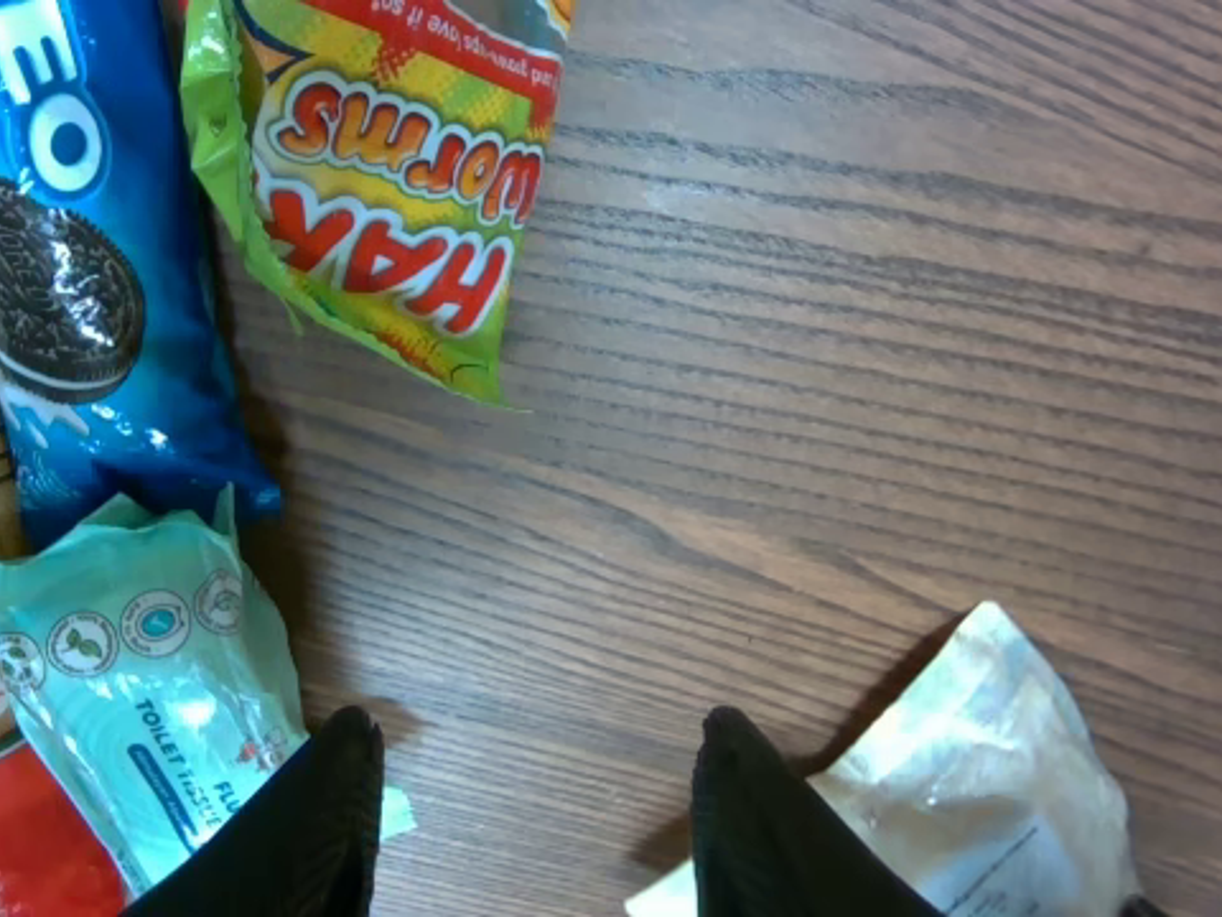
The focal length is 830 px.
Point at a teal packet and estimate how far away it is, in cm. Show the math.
Pixel: (131, 627)
Opposite edges: (19, 725), (235, 547)
Apparent size = sqrt((235 - 19)**2 + (725 - 547)**2) = 280 px
True size ~ 6.0 cm
Depth = focal length * true size / apparent size = 830 * 6.0 / 280 = 17.8 cm
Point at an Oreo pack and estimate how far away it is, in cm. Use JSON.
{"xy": [47, 72], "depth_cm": 15.1}
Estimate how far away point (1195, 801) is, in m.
0.27
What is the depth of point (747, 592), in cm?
23.5
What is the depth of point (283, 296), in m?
0.16
